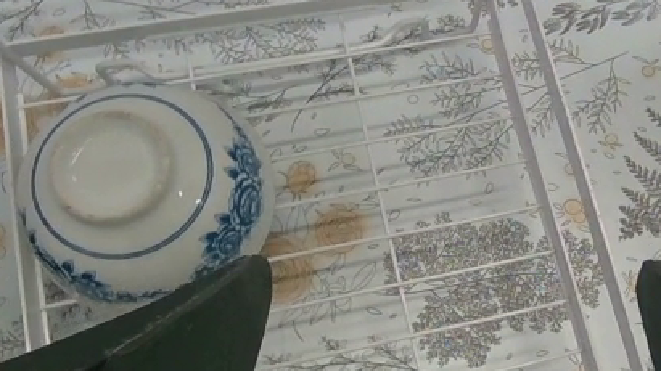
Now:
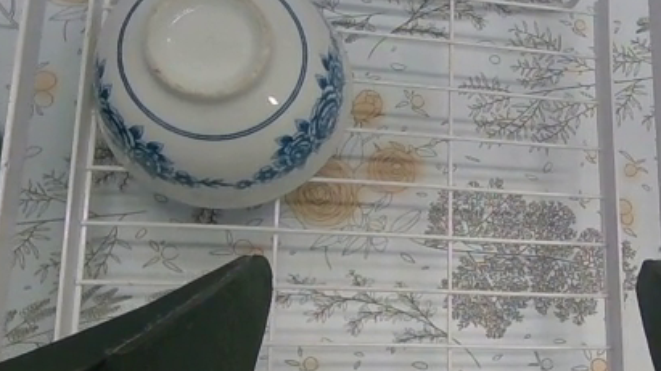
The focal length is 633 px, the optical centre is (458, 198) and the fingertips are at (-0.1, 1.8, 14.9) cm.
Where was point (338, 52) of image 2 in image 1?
[246, 139]
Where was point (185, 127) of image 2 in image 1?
[111, 251]
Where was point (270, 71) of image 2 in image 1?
[176, 177]
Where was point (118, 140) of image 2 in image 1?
[58, 277]
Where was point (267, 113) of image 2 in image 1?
[185, 216]
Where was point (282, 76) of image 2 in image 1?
[189, 179]
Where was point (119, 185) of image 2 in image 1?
[86, 313]
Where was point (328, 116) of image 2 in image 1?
[248, 202]
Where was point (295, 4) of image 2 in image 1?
[190, 107]
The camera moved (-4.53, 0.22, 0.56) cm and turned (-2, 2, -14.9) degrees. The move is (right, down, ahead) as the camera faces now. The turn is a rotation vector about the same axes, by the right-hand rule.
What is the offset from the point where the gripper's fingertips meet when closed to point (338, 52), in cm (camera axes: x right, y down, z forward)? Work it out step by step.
Same point in image 1: (246, 139)
Lens distortion: small
Corrected for the turn = (246, 139) rotated by (2, -2, 14.9) degrees = (246, 60)
Disparity in x = 246 - 338 = -92 px
Pixels from centre = 246 - 458 = -212 px
Depth = (focal length * move right - pixels from centre * move ahead) / disparity = (633 * (-4.53) - (-212) * 0.56) / (-92) = (-2867.49 - (-118.72)) / (-92) = -2748.77 / (-92) = 29.9 cm
Right of the camera = (x - centre x) * depth / focal length = (338 - 458) * 29.9 / 633 = -5.7 cm
Down from the camera = (y - centre y) * depth / focal length = (52 - 198) * 29.9 / 633 = -6.9 cm
Offset = (right, down, depth) - fingertips = (-5.7, -6.9, 29.9) - (-0.1, 1.8, 14.9) = (-5.6, -8.7, 15.0) cm
Between the fingers? no
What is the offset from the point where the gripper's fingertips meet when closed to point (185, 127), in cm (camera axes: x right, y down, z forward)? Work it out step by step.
Same point in image 1: (111, 251)
Lens distortion: small
Corrected for the turn = (111, 251) rotated by (2, -2, 14.9) degrees = (83, 134)
Disparity in x = 83 - 185 = -102 px
Pixels from centre = 83 - 458 = -375 px
Depth = (focal length * move right - pixels from centre * move ahead) / disparity = (633 * (-4.53) - (-375) * 0.56) / (-102) = (-2867.49 - (-210)) / (-102) = -2657.49 / (-102) = 26.1 cm
Right of the camera = (x - centre x) * depth / focal length = (185 - 458) * 26.1 / 633 = -11.3 cm
Down from the camera = (y - centre y) * depth / focal length = (127 - 198) * 26.1 / 633 = -2.9 cm
Offset = (right, down, depth) - fingertips = (-11.3, -2.9, 26.1) - (-0.1, 1.8, 14.9) = (-11.2, -4.7, 11.2) cm
Between the fingers? no
